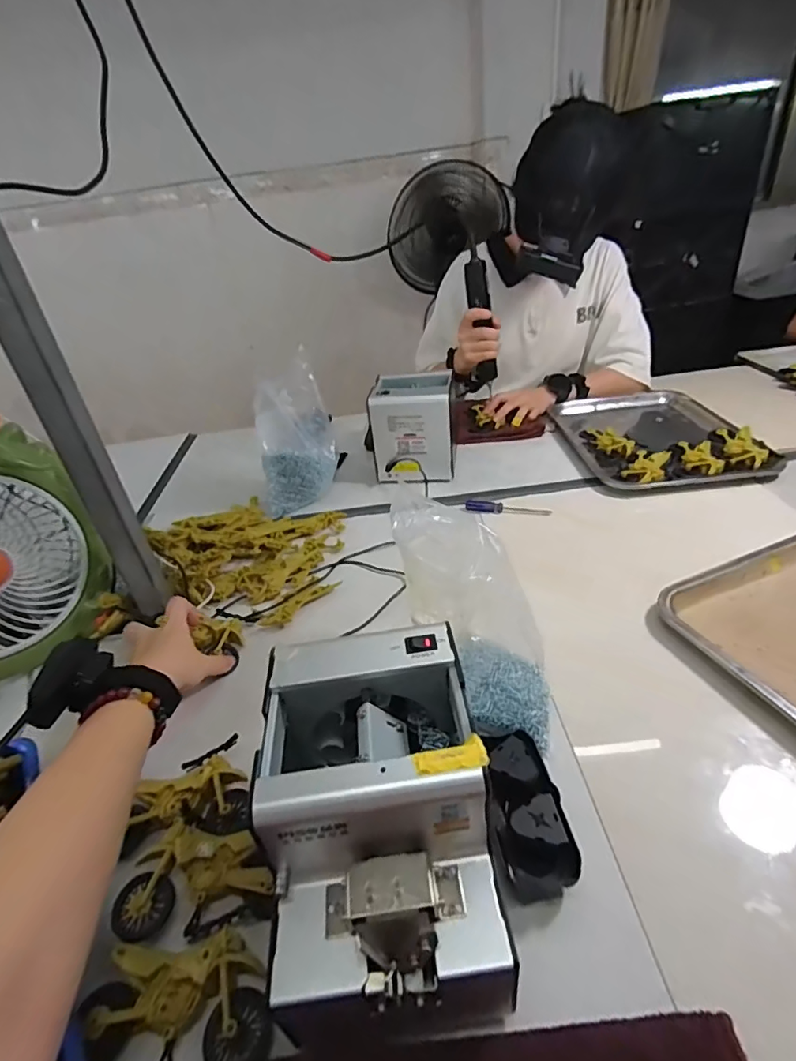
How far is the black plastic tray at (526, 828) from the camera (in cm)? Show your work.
Endpoints: (496, 737), (553, 899)
Real span: about 12.6 cm
Span in the image = sqrt((553 - 496)^2 + (899 - 737)^2) = 172 px
Focal length: about 510 px
Distance = focal length * real span / span in the image = 510 * 12.6 / 172 = 37.4 cm
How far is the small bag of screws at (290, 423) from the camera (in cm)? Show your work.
Endpoints: (299, 348), (319, 499)
Real span: about 23.4 cm
Span in the image = sqrt((319 - 299)^2 + (499 - 348)^2) = 152 px
Distance = focal length * real span / span in the image = 510 * 23.4 / 152 = 78.5 cm
